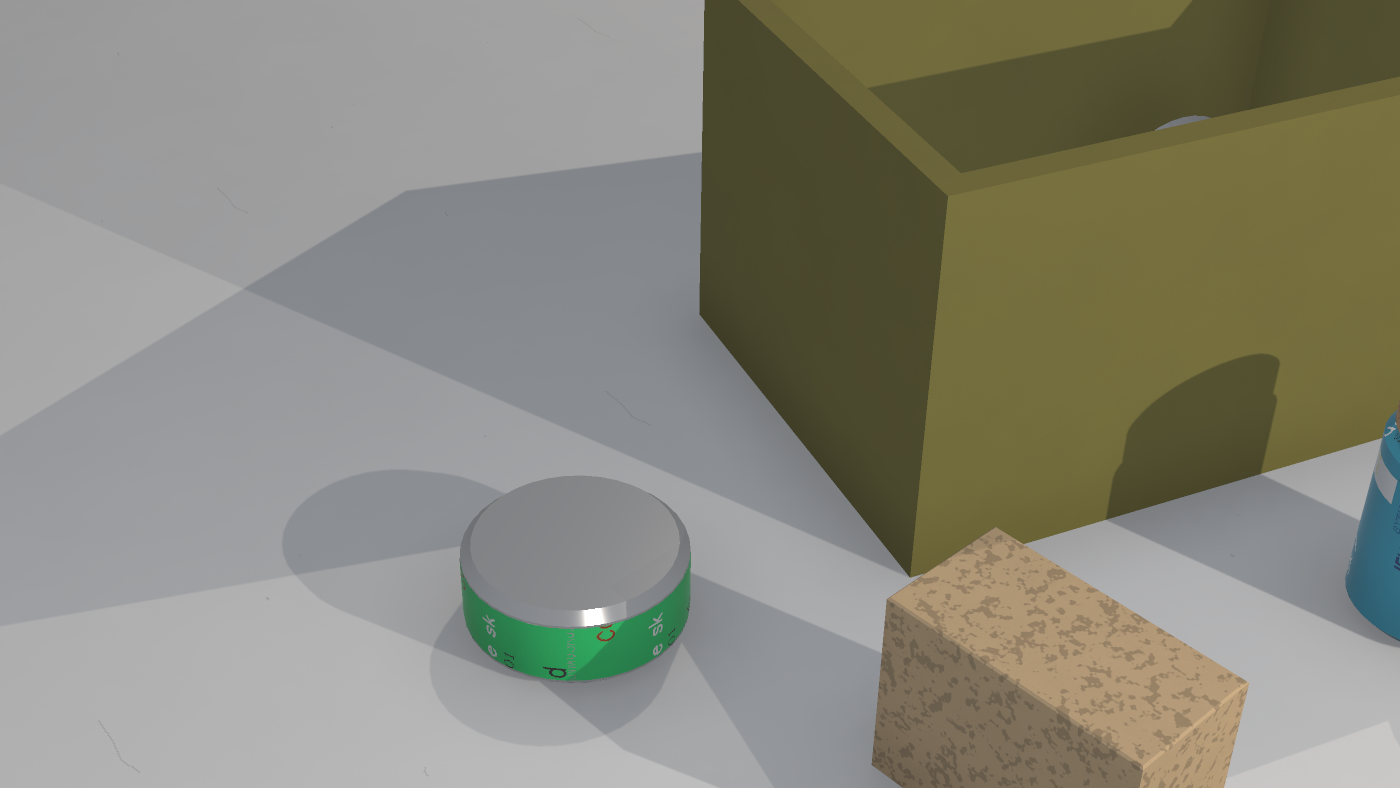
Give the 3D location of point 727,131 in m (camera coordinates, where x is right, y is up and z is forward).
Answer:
(0.012, 0.110, 0.842)

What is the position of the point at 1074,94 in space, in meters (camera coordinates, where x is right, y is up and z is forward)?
(0.173, 0.139, 0.929)

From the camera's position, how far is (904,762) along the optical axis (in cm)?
67.9

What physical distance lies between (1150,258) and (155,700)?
15.48 inches

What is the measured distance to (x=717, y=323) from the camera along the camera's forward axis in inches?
35.61

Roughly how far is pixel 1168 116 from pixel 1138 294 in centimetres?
24.8

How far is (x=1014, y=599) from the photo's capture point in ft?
2.130

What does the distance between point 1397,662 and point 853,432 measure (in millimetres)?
220

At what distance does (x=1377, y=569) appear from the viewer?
0.739m

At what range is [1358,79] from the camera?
903 mm

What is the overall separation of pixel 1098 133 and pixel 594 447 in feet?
0.967

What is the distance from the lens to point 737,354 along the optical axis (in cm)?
89.0

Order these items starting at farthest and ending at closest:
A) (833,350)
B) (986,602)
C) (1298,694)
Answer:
(833,350), (1298,694), (986,602)

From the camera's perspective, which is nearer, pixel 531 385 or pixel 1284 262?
pixel 1284 262

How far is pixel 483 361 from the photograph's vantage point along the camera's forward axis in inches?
35.04

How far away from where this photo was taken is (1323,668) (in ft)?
2.422

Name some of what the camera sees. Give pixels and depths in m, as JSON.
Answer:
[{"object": "can", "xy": [575, 579], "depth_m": 0.719}]

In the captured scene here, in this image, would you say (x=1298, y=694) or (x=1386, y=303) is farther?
(x=1386, y=303)
